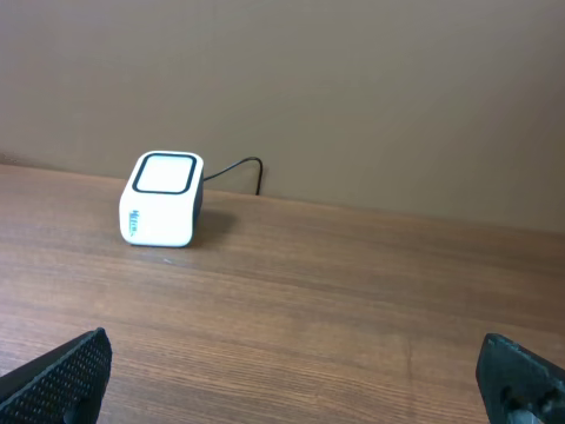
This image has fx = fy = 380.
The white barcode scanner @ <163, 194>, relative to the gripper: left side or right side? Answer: left
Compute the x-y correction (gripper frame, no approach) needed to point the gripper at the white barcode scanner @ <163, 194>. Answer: left 16.5 centimeters / down 10.6 centimeters
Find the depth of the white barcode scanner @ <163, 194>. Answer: about 47.1 centimeters
